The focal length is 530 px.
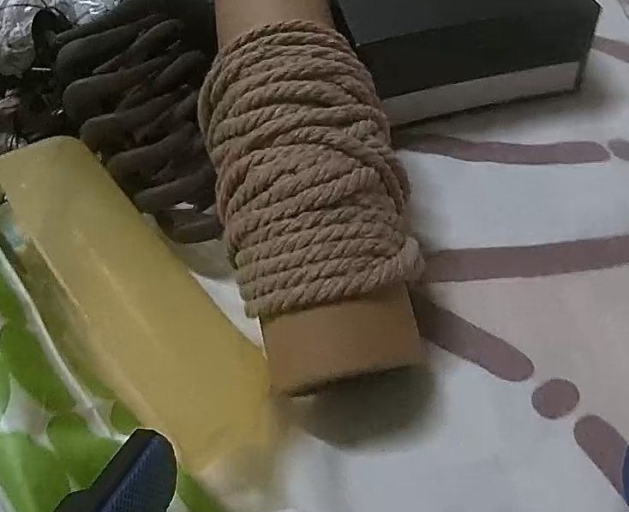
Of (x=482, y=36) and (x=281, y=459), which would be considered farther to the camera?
(x=482, y=36)

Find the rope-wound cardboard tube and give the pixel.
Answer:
[304, 149]

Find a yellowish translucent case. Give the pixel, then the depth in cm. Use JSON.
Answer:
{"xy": [133, 269], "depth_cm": 13.6}

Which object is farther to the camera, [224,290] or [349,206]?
[224,290]

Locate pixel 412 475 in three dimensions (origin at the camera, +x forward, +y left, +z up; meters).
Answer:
(0.131, -0.025, -0.058)

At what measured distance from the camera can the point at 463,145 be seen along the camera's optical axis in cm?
18.6

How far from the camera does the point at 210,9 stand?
18.8 cm

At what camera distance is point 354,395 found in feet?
0.480

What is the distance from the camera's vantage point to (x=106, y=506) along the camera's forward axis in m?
0.079

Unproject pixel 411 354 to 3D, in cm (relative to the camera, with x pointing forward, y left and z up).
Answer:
(13.1, -2.4, -2.5)

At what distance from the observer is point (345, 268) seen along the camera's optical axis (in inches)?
5.01

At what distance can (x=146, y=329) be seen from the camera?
0.126 m

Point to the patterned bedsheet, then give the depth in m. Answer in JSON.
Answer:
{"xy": [570, 226], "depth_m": 0.161}

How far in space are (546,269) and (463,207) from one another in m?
0.035

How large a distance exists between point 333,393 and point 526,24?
141 mm

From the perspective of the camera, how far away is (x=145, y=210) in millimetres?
163

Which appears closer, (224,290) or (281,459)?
(281,459)

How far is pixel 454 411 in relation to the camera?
0.138 meters

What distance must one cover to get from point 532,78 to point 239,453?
0.169 metres

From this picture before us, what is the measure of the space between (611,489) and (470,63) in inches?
5.81
